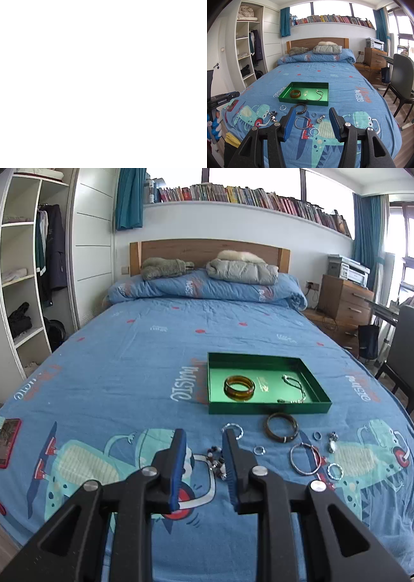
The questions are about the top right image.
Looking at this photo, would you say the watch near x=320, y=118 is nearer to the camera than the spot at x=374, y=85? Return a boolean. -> True
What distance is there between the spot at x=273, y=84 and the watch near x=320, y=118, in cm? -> Best guess: 56.5 centimetres.
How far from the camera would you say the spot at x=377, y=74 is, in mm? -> About 1381 millimetres from the camera.
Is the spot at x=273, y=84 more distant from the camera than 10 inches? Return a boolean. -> True
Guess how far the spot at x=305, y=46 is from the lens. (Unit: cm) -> The camera is 178.7 centimetres from the spot at x=305, y=46.
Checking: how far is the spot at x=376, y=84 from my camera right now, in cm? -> I'd say 149.5 centimetres.
